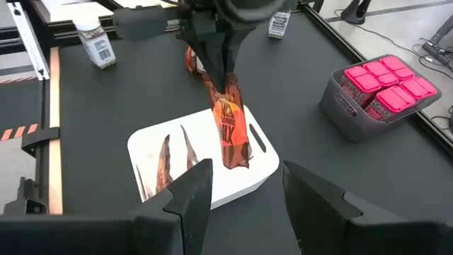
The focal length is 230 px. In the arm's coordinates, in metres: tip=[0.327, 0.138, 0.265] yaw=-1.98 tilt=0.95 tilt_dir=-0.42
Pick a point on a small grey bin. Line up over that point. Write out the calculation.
Small grey bin: pixel (359, 127)
Going straight down, the gripper lands at: (232, 245)
Gap right in the picture ~ 0.238 m
Gap up in the picture ~ 0.197 m
Picture right, in the arm's axes = (cos(yaw), sin(yaw)) = (cos(-1.98), sin(-1.98)) = (-0.398, -0.917)
Picture up, in the arm's axes = (-sin(yaw), cos(yaw)) = (0.917, -0.398)
Move = gap right * picture right + gap up * picture up = 0.238 * (-0.398, -0.917) + 0.197 * (0.917, -0.398) = (0.086, -0.297) m
New position = tip + move = (0.327, 0.138) + (0.086, -0.297) = (0.413, -0.159) m
Length of the move = sqrt(0.086**2 + (-0.297)**2) = 0.309 m
Lined up already (within 0.02 m)? 0.309 >= 0.02, so no
